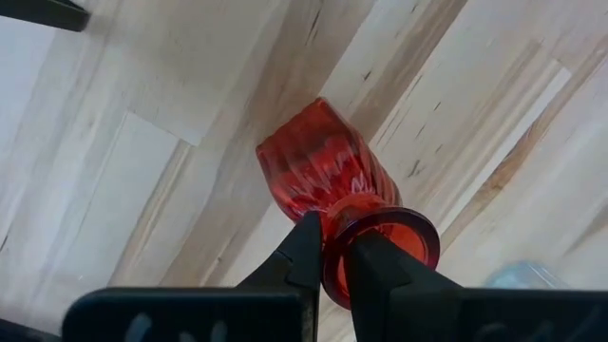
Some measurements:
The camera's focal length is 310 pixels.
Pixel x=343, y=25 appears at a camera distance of 16.9 cm.
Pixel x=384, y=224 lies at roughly 9.2 cm from the camera.
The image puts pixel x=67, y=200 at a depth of 18.4 cm.
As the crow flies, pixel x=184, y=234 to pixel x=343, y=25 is 16.0 cm.
